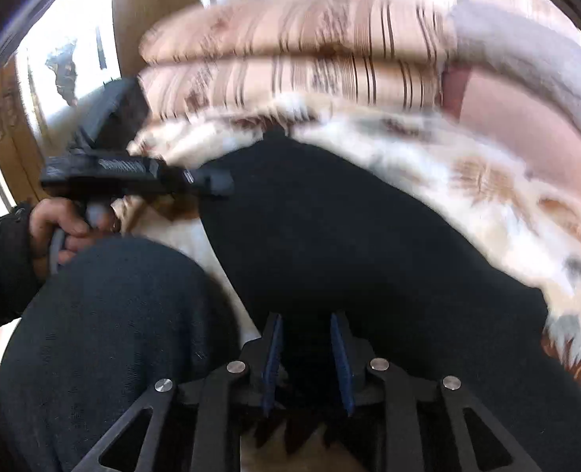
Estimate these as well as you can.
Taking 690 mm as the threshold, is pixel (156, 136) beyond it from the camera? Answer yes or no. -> no
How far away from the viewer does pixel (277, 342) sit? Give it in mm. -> 93 mm.
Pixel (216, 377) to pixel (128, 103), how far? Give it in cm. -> Around 21.8 cm, point to point.
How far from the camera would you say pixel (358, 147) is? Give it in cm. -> Pixel (358, 147) sits about 28.3 cm away.
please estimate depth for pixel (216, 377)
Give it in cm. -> 6.6 cm.
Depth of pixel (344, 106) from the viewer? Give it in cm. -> Roughly 39.5 cm.
